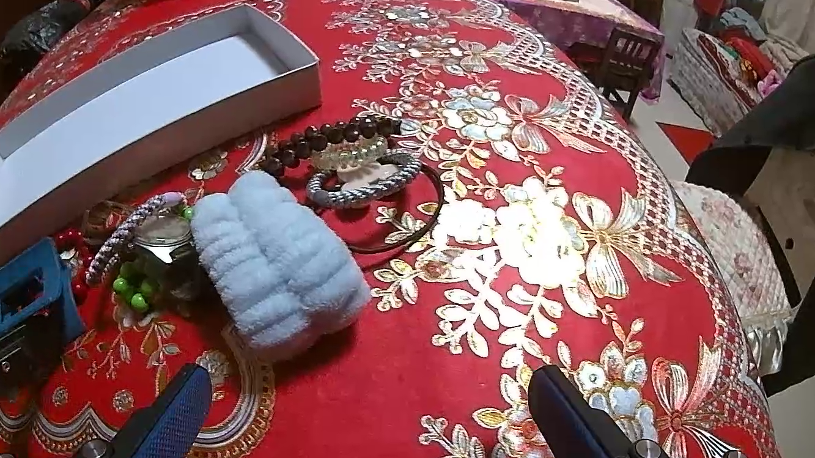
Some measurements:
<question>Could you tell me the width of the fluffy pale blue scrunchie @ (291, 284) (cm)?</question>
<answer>roughly 4.8 cm</answer>
